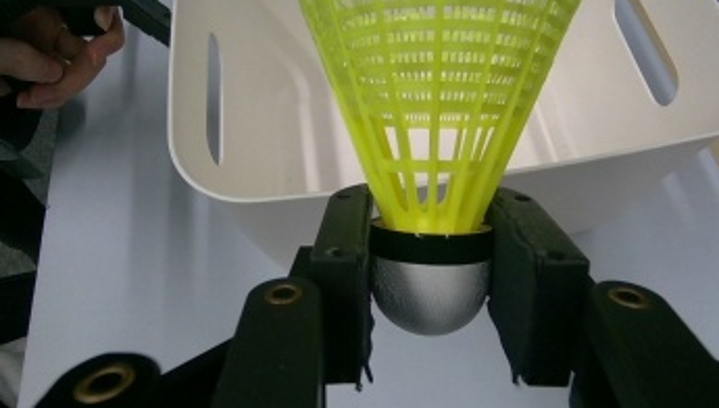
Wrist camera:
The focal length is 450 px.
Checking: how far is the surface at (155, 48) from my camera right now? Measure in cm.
Estimated at 39.1 cm.
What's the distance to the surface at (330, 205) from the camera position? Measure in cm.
Around 9.6 cm.
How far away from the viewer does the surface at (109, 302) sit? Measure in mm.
Roughly 311 mm from the viewpoint.
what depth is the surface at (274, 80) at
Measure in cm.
34.3 cm from the camera.
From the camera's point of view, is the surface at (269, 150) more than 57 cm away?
no
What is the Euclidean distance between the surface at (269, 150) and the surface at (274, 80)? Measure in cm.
Roughly 6.1 cm in a straight line.
